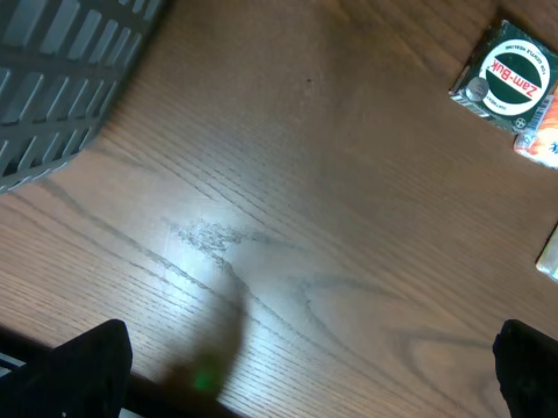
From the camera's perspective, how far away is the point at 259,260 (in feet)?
1.123

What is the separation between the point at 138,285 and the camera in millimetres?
353

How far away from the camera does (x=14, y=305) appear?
364 mm

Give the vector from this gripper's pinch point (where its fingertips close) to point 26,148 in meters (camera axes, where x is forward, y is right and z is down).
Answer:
(0.122, -0.145, -0.067)

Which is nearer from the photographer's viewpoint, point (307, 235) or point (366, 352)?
point (307, 235)

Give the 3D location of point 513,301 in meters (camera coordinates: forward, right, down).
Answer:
(0.340, 0.223, 0.088)

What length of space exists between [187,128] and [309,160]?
0.343ft

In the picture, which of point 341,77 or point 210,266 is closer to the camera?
point 341,77

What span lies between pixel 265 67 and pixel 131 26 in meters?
0.103

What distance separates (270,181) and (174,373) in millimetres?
211

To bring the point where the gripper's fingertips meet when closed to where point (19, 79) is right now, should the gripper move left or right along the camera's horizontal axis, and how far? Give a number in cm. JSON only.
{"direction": "left", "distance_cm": 11.9}

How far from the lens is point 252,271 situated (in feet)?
1.132

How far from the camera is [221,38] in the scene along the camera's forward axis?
302mm

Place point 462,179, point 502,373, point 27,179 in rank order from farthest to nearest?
1. point 462,179
2. point 27,179
3. point 502,373

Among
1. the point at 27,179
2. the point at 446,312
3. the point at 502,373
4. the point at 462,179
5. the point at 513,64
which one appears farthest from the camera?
the point at 446,312

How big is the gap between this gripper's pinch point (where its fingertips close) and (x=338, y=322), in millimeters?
272

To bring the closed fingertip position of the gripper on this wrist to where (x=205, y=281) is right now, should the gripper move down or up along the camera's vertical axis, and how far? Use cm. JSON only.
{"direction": "down", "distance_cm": 3.2}

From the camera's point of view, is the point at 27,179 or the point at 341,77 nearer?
the point at 27,179

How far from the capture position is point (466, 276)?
33.6cm

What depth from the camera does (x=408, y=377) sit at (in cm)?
36.3

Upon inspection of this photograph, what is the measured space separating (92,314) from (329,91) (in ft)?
0.964

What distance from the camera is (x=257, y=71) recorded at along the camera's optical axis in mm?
306

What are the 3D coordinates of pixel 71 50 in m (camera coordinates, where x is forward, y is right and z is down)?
(0.196, -0.103, -0.079)

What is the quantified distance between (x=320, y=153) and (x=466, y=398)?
0.289 meters

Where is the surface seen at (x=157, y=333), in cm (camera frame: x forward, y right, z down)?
(36.4, -11.4, 11.8)

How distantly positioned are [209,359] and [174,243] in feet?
0.393

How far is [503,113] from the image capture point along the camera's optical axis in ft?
0.919
